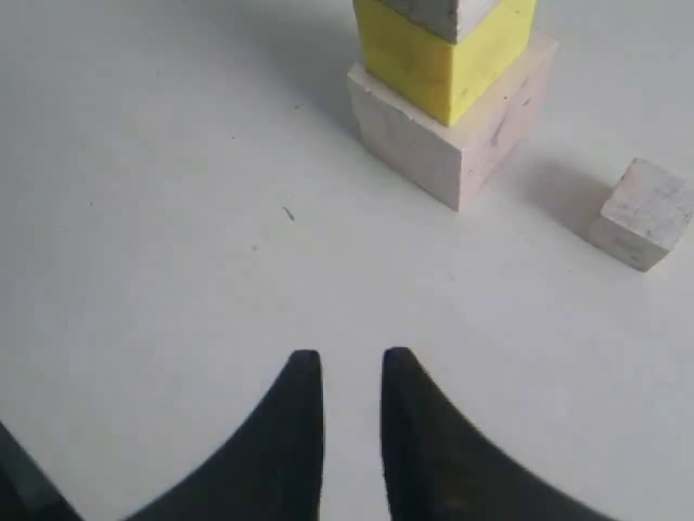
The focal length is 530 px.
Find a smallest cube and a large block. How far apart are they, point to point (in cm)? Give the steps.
Smallest cube: at (642, 221), depth ≈ 27.7 cm
Large block: at (449, 160), depth ≈ 28.7 cm
Offset across the image ≈ 10.2 cm
Depth offset = 28.7 - 27.7 = 1.0 cm
Distance = √(offset across the image² + depth offset²) = √(10.2² + 1.0²) = 10.2 cm
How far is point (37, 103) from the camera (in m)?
0.443
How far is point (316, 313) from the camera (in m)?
0.335
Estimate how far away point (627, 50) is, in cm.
35.5
